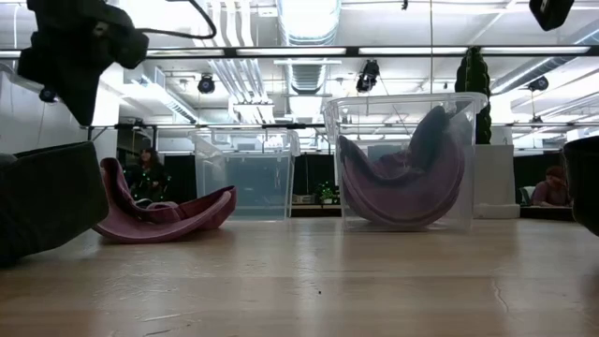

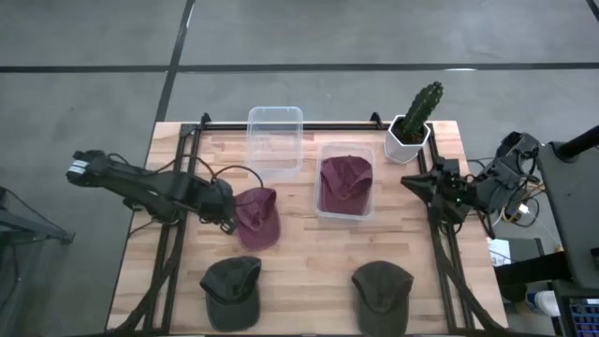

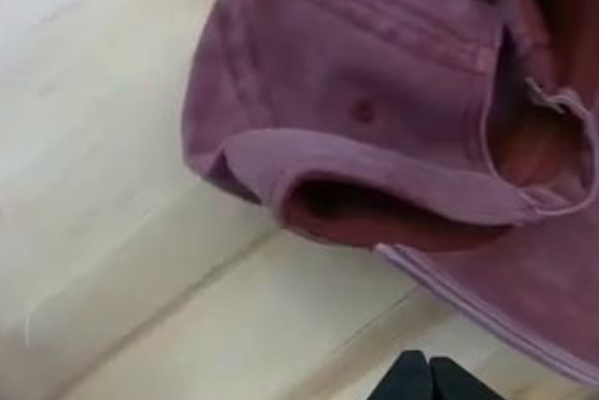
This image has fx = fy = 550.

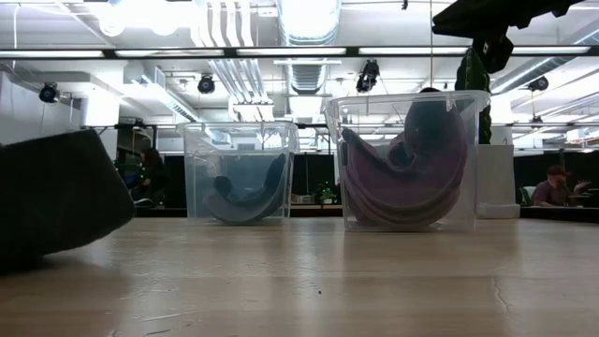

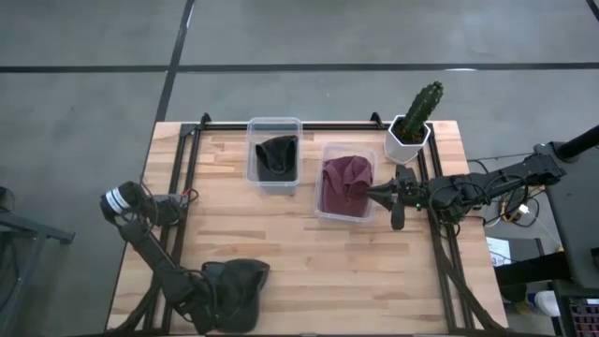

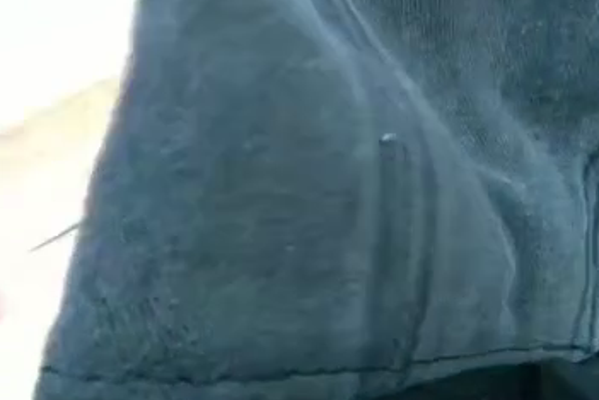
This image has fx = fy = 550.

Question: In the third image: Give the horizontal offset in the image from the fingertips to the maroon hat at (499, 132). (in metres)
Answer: Estimate: 0.032 m right.

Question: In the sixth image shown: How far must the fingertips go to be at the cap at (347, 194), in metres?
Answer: approx 0.044 m

